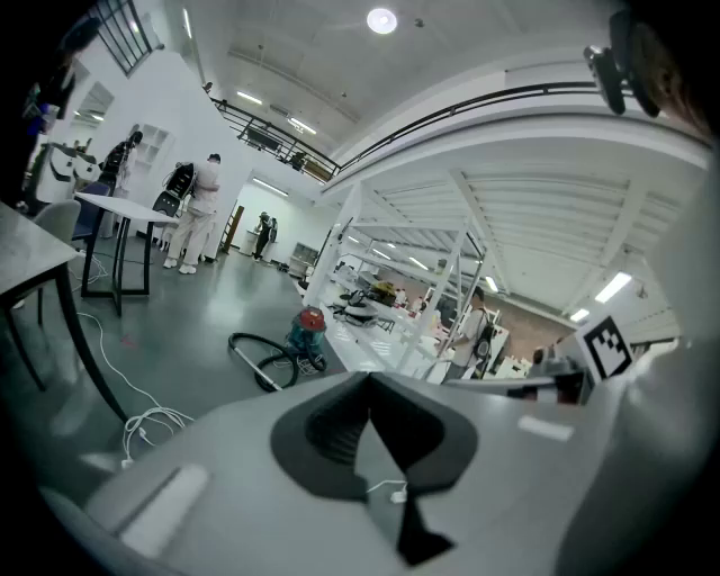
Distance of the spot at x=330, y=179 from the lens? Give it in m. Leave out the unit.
4.928
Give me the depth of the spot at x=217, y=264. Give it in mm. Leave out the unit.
2693
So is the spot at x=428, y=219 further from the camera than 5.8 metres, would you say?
No
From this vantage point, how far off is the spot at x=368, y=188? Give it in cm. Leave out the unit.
284.4
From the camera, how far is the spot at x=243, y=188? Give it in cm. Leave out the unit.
449.8
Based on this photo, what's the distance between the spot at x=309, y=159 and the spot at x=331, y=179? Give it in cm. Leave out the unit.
123.9
